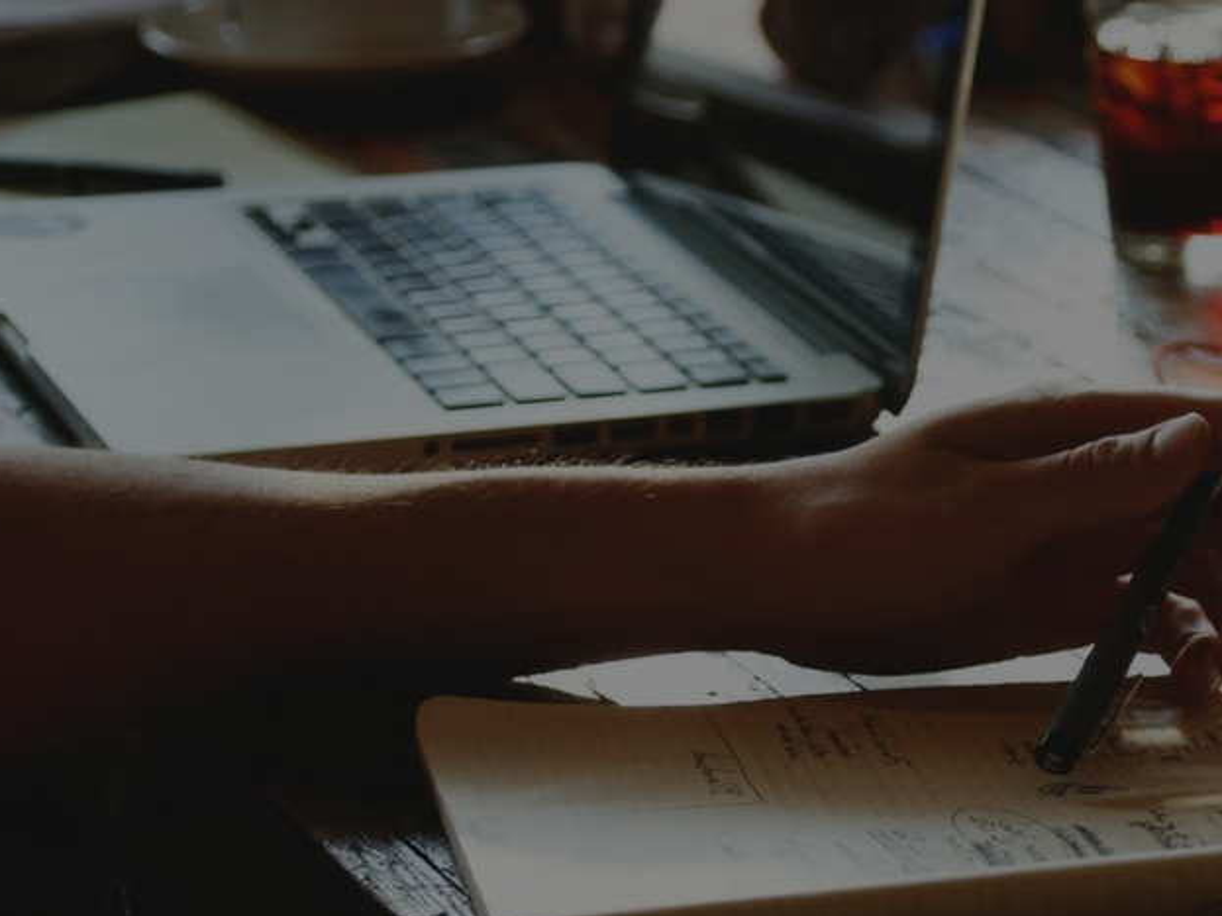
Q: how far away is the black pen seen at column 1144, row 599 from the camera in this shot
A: 100.0cm
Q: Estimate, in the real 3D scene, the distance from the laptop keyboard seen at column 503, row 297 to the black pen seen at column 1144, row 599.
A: 38.1cm
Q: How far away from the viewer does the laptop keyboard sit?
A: 132.3cm
